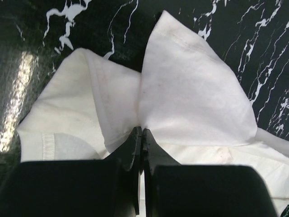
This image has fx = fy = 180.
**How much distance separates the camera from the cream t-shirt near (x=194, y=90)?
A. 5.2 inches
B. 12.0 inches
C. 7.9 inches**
C

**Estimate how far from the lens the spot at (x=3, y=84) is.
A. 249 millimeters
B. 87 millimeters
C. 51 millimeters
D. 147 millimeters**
D

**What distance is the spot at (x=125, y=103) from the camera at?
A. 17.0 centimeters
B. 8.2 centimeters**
A

